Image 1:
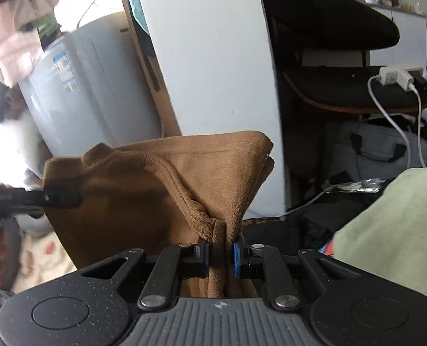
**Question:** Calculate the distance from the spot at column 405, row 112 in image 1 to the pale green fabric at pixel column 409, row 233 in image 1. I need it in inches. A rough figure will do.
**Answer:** 20 inches

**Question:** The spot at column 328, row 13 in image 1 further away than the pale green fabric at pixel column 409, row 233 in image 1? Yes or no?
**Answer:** yes

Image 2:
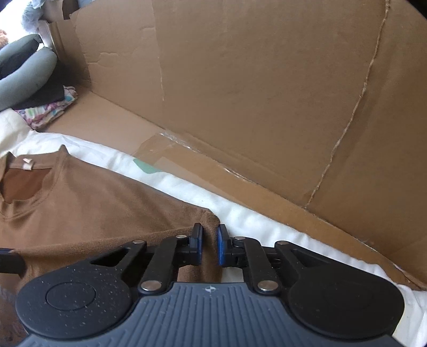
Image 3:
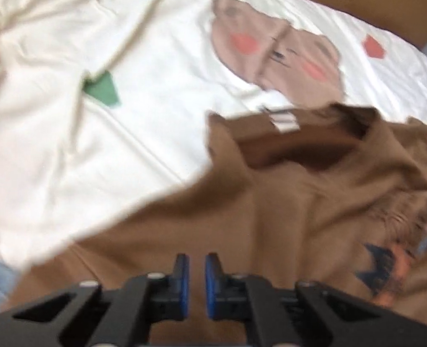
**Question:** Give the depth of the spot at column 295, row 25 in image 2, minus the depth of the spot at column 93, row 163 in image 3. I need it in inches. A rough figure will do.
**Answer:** -6 inches

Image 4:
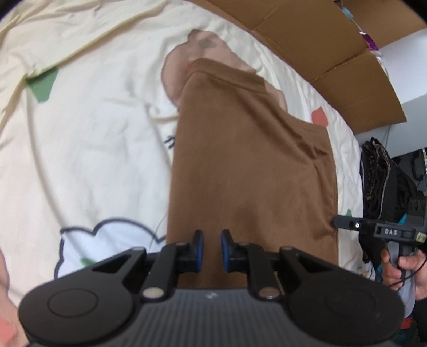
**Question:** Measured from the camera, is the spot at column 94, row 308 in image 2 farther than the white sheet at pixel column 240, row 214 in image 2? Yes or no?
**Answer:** no

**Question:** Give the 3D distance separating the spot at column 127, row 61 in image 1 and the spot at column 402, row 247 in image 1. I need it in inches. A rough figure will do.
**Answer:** 39 inches

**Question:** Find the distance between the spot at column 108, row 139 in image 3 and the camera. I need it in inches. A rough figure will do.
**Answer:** 10 inches

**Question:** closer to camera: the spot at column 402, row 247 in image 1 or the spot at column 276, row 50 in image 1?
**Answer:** the spot at column 402, row 247 in image 1

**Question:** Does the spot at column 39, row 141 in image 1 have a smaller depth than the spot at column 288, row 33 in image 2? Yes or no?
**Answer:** no

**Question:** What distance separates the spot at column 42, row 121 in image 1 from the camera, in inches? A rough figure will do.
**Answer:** 31 inches

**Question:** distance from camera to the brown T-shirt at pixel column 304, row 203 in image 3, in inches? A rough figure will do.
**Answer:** 10 inches

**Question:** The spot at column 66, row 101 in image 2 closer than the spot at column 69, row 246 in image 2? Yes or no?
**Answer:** no

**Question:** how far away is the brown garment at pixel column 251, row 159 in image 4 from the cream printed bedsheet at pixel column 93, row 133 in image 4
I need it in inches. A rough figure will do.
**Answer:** 7 inches

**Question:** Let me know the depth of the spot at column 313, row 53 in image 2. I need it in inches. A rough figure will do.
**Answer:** 4 inches

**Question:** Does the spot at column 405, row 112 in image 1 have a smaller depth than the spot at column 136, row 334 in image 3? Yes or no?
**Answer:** no

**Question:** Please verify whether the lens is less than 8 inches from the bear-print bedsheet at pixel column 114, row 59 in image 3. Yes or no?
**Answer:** no

